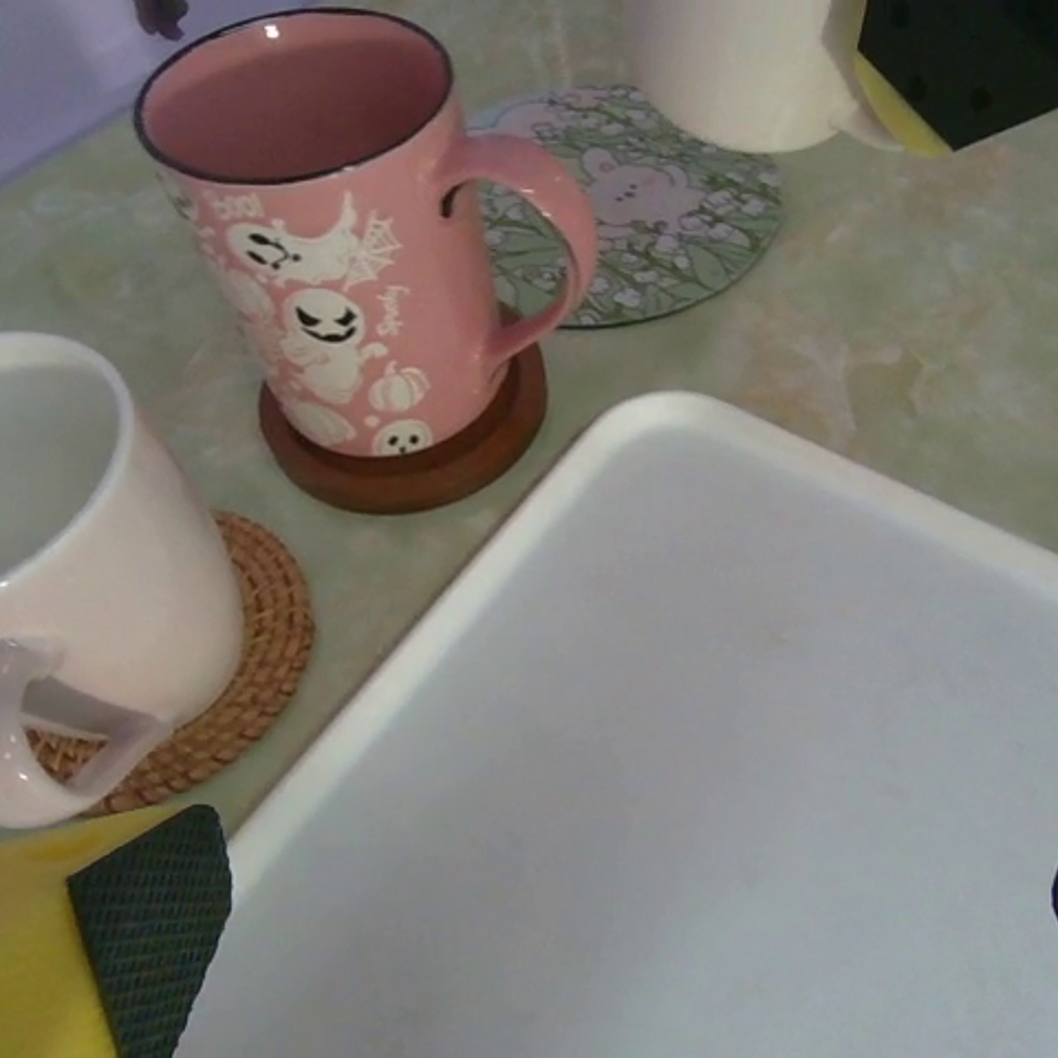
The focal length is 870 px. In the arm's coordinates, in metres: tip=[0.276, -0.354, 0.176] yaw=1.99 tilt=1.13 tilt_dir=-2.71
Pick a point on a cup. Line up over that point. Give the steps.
Cup: pixel (730, 69)
Where the gripper would land: (655, 994)
Gap right in the picture ≈ 0.023 m
Gap up in the picture ≈ 0.215 m
Picture right, in the arm's axes = (cos(yaw), sin(yaw)) = (cos(1.99), sin(1.99)) = (-0.407, 0.913)
Picture up, in the arm's axes = (-sin(yaw), cos(yaw)) = (-0.913, -0.407)
Move = gap right · picture right + gap up · picture up = 0.023 · (-0.407, 0.913) + 0.215 · (-0.913, -0.407) = (-0.206, -0.067) m
Goal = tip + move = (0.276, -0.354) + (-0.206, -0.067) = (0.070, -0.421) m
Distance to move = √((-0.206)² + (-0.067)²) = 0.217 m
Lined up before moving (within 0.02 m)? 0.217 ≥ 0.02, so no
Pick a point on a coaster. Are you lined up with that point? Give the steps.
Coaster: pixel (629, 210)
Where the gripper would land: (655, 994)
Gap right in the picture ≈ -0.012 m
Gap up in the picture ≈ 0.322 m
Picture right, in the arm's axes = (cos(yaw), sin(yaw)) = (cos(1.99), sin(1.99)) = (-0.407, 0.913)
Picture up, in the arm's axes = (-sin(yaw), cos(yaw)) = (-0.913, -0.407)
Move = gap right · picture right + gap up · picture up = -0.012 · (-0.407, 0.913) + 0.322 · (-0.913, -0.407) = (-0.289, -0.142) m
Goal = tip + move = (0.276, -0.354) + (-0.289, -0.142) = (-0.013, -0.496) m
Distance to move = √((-0.289)² + (-0.142)²) = 0.322 m
Lined up (within 0.02 m)? 0.322 ≥ 0.02, so no
